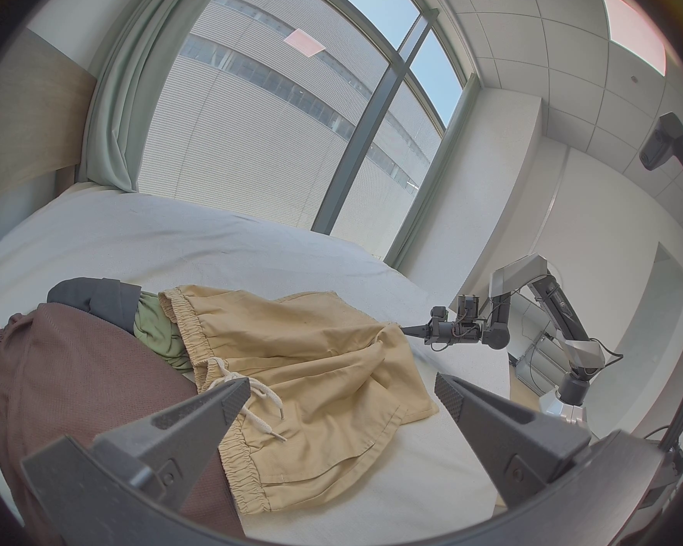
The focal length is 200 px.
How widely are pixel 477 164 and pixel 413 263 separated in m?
1.290

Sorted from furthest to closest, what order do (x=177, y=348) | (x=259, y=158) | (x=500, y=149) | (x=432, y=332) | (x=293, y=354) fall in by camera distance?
(x=500, y=149) > (x=259, y=158) > (x=432, y=332) > (x=293, y=354) > (x=177, y=348)

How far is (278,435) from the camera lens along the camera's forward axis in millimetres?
173

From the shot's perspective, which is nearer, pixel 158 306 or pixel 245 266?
pixel 158 306

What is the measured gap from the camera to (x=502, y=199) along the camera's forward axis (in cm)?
156.8

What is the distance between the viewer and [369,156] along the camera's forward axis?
4.857ft

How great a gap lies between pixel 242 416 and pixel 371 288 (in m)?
0.712

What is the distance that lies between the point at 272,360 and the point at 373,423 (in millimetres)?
180

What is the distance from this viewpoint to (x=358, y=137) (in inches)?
52.53

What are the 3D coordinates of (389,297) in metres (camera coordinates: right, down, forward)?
(0.207, 0.103, 0.834)

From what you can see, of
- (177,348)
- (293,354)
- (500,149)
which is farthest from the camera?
(500,149)

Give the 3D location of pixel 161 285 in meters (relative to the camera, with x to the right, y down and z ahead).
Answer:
(-0.338, 0.021, 0.294)

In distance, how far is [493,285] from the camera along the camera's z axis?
431mm

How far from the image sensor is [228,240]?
2.043ft

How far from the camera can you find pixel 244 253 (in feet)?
1.959

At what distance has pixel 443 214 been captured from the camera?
6.367ft

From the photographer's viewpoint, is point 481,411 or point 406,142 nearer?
point 481,411

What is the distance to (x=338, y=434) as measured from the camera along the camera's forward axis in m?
0.217

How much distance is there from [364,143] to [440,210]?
1133 millimetres

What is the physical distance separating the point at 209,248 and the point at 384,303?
2.012 ft

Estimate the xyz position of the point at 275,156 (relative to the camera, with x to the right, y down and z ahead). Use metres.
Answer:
(-0.408, -0.728, 1.109)

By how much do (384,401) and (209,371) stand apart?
26.0 cm

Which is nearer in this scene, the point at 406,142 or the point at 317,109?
the point at 317,109
